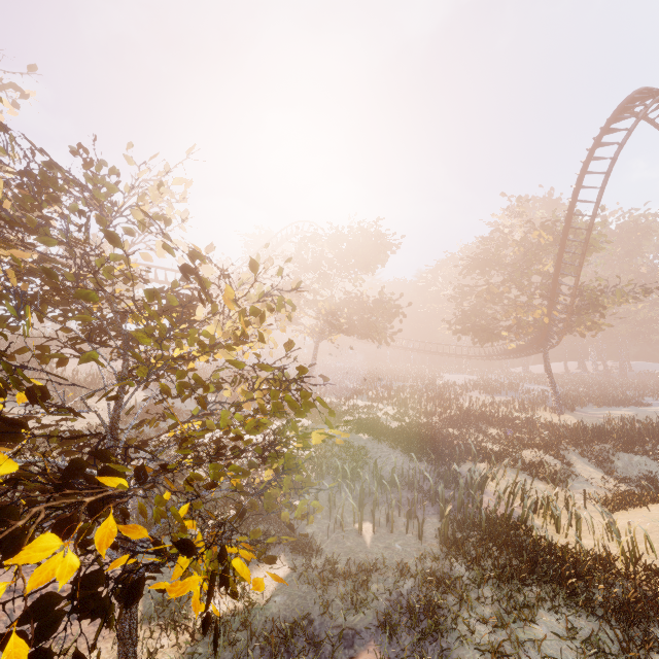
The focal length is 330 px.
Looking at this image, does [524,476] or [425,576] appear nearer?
[425,576]

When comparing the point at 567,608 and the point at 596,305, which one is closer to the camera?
the point at 567,608

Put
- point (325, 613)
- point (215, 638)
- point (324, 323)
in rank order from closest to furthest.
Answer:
point (215, 638), point (325, 613), point (324, 323)

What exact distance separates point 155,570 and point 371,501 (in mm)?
9092

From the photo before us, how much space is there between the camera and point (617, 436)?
68.2 feet

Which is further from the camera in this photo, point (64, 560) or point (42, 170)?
point (42, 170)

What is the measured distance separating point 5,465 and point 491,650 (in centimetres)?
723

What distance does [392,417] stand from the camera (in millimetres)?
25797

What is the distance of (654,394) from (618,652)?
2117 inches

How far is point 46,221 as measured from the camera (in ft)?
13.8

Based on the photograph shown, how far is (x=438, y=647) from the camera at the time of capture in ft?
18.4

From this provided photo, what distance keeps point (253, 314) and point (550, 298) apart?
2903 cm

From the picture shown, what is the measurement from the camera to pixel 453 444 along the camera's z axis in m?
18.8

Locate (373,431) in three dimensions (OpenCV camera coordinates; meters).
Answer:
(2.74, 6.41, 20.61)

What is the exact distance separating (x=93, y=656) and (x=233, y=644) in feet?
7.57

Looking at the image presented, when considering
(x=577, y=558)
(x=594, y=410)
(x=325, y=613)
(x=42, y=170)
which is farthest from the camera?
(x=594, y=410)

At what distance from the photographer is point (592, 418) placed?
3016cm

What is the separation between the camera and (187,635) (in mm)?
5918

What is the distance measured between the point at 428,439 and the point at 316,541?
12720mm

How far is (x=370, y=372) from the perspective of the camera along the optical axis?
47.2 metres

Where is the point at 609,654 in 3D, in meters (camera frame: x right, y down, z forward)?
(5.17, 6.01, 6.10)

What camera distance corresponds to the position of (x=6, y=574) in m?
6.94

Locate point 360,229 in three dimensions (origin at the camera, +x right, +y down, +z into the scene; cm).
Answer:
(244, -779, 2558)
